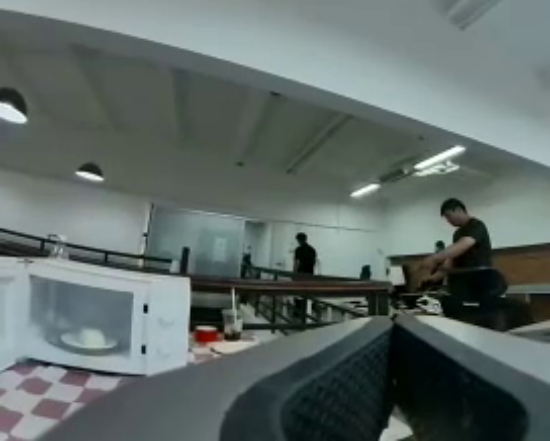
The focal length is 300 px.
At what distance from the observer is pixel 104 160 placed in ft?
19.766

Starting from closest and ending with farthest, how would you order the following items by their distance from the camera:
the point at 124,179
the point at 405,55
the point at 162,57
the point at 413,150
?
the point at 162,57 → the point at 405,55 → the point at 413,150 → the point at 124,179

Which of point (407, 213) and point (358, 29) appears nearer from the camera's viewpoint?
point (358, 29)

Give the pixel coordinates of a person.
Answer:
(468, 249)

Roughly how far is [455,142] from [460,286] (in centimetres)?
145.4

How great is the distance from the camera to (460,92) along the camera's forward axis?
2063mm

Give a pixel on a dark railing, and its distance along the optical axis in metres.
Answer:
[280,286], 1.587 metres

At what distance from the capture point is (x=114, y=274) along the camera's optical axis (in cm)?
79.8

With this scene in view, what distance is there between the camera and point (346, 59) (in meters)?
1.844

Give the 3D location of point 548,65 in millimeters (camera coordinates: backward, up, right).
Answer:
(-2265, 1748, 3072)

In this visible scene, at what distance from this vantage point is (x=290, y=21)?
70.31 inches

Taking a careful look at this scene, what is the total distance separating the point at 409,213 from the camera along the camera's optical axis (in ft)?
17.778

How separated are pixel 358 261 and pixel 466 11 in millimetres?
4765

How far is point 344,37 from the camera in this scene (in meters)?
1.867

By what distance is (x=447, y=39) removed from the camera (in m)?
2.101

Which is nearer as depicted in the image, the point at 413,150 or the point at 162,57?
the point at 162,57

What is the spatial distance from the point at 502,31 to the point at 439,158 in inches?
87.11

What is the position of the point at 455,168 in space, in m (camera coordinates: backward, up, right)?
(-4.205, 0.761, 2.821)

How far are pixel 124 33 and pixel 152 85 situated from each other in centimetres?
328.2

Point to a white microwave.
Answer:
(108, 316)
